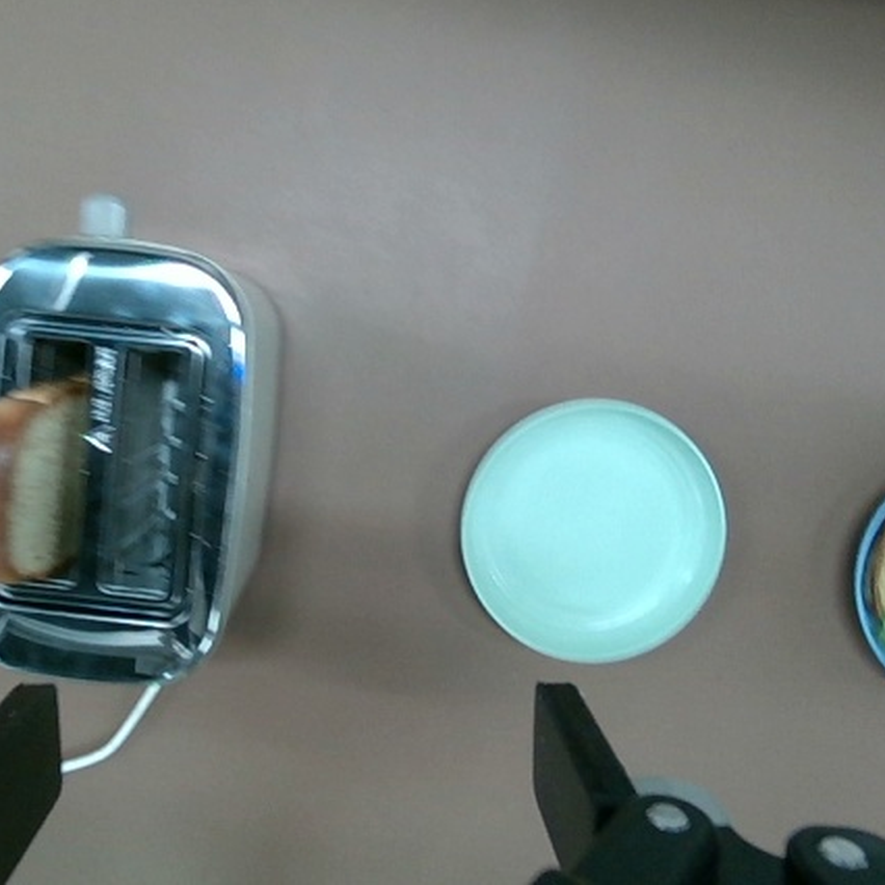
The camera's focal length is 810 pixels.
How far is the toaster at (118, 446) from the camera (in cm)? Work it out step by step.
Physical size ≈ 24.6 cm
Opposite edges: (98, 680), (137, 241)
Size in pixels = √((137 - 98)² + (680 - 241)²) = 441 px
Depth = focal length · physical size / size in pixels = 810 · 24.6 / 441 = 45.2 cm
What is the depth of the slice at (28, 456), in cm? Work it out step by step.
Physical size ≈ 10.3 cm
Opposite edges: (24, 581), (31, 386)
Size in pixels = √((31 - 24)² + (581 - 386)²) = 195 px
Depth = focal length · physical size / size in pixels = 810 · 10.3 / 195 = 42.8 cm
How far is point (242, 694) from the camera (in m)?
0.64
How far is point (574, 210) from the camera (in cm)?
60.3
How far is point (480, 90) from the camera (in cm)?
59.7
